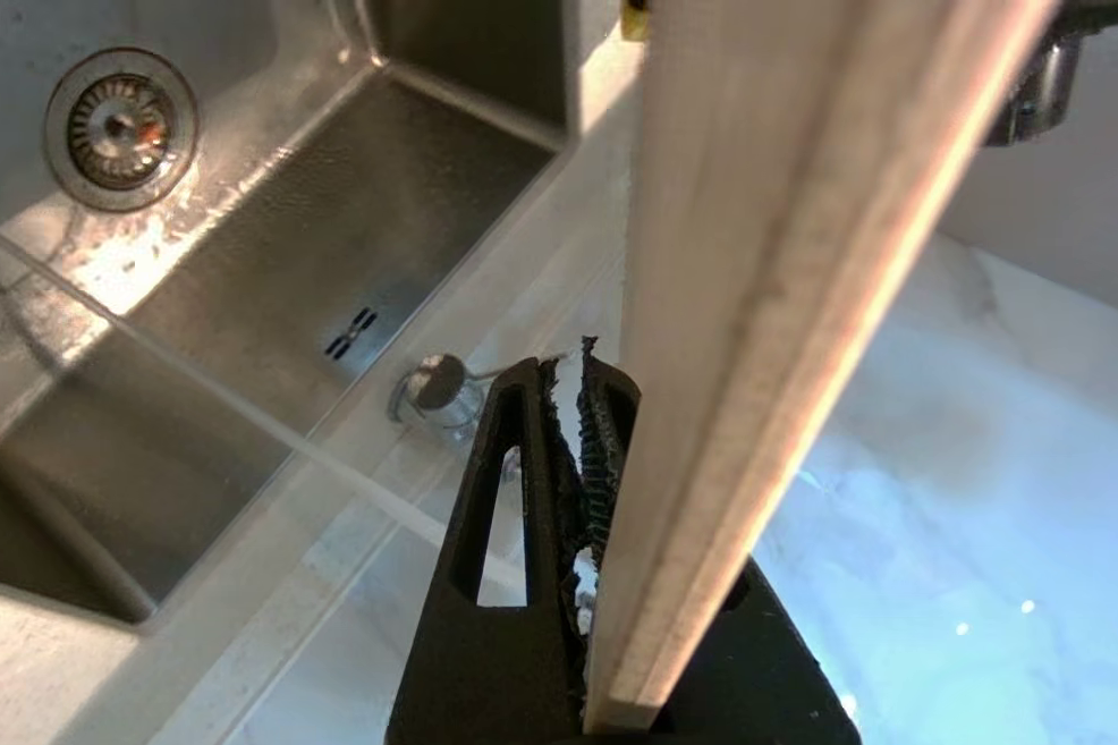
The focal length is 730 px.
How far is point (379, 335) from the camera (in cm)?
57.0
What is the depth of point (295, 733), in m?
0.543
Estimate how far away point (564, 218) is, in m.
0.672
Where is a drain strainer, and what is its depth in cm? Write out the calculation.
Pixel: (121, 103)
Opposite edges: (120, 49), (120, 210)
Size in the image = 210 - 49 = 161 px
Real size ≈ 11.2 cm
Depth = focal length · real size / size in the image = 730 · 11.2 / 161 = 50.8 cm
